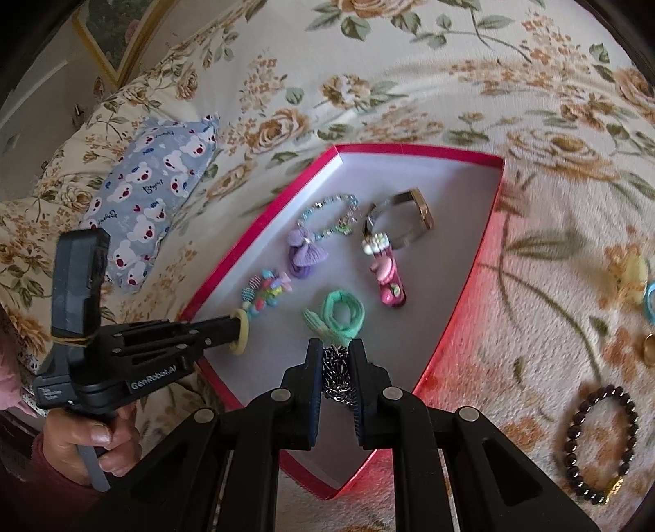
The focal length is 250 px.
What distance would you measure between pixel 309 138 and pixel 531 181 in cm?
38.9

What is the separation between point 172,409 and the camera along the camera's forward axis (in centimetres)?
19.8

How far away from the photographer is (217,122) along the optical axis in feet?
1.89

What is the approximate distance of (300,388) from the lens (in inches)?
3.21

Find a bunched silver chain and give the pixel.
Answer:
(335,370)

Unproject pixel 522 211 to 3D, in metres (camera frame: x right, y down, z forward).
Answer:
(0.161, -0.058, 0.163)

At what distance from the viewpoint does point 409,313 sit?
0.16 metres

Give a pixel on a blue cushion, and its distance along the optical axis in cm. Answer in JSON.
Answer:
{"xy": [151, 196], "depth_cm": 48.6}

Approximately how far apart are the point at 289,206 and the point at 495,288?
22.8 cm

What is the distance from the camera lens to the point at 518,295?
0.430 feet

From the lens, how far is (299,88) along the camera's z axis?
0.42m

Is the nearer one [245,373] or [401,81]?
[245,373]

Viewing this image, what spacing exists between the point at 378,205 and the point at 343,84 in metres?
0.36

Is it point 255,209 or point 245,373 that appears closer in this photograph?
point 245,373

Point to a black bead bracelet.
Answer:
[601, 441]

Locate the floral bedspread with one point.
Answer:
(533, 123)

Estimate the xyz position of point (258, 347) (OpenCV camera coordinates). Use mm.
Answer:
(-60, 54, 193)

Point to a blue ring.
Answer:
[650, 300]

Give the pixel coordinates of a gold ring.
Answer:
[648,348]

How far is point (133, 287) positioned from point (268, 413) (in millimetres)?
598

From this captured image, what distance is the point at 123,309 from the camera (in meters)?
0.43

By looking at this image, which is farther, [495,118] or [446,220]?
[495,118]

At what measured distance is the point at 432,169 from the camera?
9.12 inches
